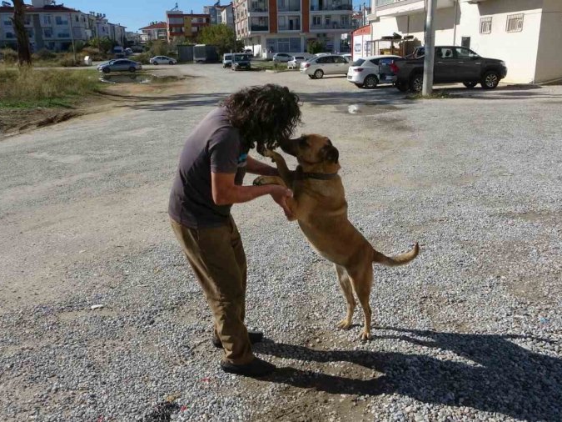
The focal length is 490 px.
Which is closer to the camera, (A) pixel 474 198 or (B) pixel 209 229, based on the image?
(B) pixel 209 229

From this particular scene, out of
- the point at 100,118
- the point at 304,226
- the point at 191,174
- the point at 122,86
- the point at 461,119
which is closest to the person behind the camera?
the point at 191,174

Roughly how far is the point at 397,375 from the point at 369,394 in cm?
25

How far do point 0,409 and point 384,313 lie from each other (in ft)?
8.23

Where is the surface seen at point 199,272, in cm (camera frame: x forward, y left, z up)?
(283, 47, -36)

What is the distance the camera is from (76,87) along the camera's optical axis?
2258 cm

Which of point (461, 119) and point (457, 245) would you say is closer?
point (457, 245)

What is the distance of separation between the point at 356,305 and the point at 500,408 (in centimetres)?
137

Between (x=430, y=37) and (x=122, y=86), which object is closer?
(x=430, y=37)

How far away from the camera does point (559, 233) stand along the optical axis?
16.1ft

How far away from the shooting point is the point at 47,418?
2.62m

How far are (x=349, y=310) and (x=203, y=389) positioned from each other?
1146 millimetres

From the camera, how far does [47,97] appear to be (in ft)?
65.0

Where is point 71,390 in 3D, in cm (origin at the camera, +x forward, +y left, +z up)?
(283, 122, -104)

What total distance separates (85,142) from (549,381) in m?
10.7

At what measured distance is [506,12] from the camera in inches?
821

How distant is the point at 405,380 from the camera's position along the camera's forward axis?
112 inches

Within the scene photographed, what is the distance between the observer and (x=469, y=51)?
19.2 metres

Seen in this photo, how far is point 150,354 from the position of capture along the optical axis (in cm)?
318

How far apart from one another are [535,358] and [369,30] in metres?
40.3

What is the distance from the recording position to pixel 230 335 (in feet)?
9.30

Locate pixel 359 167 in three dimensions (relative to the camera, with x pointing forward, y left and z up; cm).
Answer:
(798, -129, 72)

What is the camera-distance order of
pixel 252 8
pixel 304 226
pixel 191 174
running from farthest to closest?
pixel 252 8, pixel 304 226, pixel 191 174
